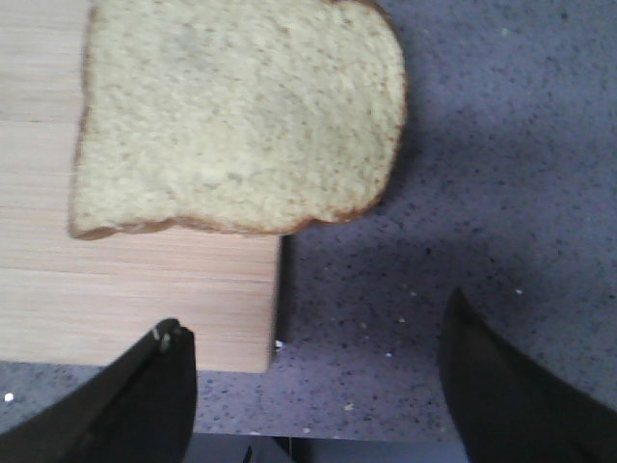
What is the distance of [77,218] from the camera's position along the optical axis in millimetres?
219

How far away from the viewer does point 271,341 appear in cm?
22.0

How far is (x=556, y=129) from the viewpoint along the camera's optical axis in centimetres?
24.4

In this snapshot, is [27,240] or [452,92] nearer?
[27,240]

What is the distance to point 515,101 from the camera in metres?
0.25

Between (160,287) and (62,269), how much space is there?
0.151 feet

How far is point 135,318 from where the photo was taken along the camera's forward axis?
0.22 meters

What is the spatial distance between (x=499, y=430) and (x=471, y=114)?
192 mm

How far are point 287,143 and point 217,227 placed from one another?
1.95 inches

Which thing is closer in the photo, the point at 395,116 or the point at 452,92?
the point at 395,116

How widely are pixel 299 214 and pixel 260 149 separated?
35mm

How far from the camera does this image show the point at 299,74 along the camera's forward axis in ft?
0.71

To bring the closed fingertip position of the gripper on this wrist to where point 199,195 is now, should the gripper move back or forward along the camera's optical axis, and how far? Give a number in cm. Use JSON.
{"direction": "forward", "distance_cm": 9.6}

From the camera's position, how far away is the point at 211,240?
223mm

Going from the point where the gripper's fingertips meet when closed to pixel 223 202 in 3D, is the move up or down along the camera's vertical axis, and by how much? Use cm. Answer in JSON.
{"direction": "up", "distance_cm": 4.0}

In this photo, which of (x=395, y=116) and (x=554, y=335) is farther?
(x=554, y=335)

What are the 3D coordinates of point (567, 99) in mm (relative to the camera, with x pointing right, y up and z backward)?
(134, 62, -246)

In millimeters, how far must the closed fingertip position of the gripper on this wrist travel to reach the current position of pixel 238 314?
109

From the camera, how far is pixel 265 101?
217 millimetres

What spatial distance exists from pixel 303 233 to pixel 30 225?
0.13 metres

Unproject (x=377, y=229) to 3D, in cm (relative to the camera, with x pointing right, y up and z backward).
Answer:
(3.6, -0.4, -24.1)

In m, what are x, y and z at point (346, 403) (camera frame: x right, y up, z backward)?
(0.020, -0.089, -0.232)

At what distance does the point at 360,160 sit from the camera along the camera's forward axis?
0.21m

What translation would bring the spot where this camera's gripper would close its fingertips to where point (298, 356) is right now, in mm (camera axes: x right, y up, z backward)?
(-7, -35, -118)
